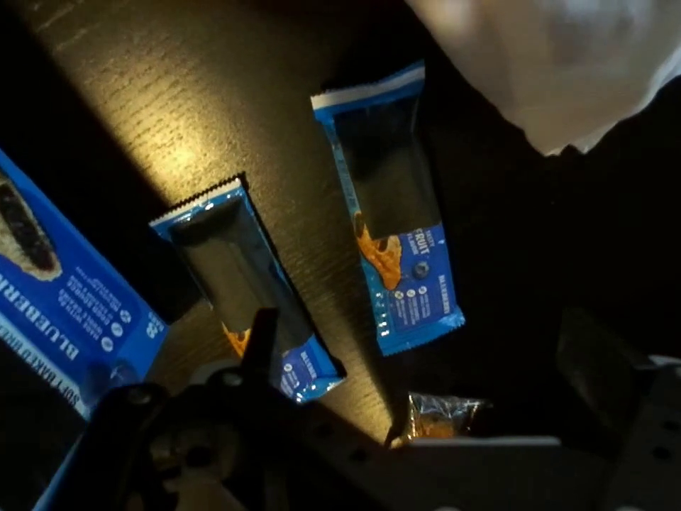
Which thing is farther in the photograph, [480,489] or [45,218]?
[45,218]

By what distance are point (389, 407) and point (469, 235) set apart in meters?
0.123

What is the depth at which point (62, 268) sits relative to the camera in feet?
0.770

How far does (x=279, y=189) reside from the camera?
259 mm

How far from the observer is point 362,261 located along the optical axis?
27.3cm

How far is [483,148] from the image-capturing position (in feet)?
0.834

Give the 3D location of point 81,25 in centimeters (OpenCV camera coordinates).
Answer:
(-11.2, -9.9, 22.3)

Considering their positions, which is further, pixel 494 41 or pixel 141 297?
pixel 141 297

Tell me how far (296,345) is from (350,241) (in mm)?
65

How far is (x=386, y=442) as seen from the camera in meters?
0.336

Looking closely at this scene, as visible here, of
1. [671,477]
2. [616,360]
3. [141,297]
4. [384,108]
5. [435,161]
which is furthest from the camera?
[141,297]

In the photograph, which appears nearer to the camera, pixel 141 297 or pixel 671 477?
pixel 671 477

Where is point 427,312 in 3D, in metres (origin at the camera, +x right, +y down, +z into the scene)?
(0.047, 0.031, 0.282)

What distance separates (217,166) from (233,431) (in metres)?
0.171

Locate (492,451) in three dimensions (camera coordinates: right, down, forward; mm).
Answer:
(27, 35, 94)

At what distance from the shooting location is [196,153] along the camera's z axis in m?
0.250

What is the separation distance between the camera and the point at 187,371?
0.308 meters

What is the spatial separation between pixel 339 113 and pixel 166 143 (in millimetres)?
85

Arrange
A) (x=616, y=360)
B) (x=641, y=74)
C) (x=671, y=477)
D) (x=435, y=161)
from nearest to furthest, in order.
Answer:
1. (x=671, y=477)
2. (x=616, y=360)
3. (x=641, y=74)
4. (x=435, y=161)

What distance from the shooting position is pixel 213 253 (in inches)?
10.38

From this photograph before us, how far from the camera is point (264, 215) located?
0.872 ft

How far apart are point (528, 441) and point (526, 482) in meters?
0.012

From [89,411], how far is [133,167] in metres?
0.115
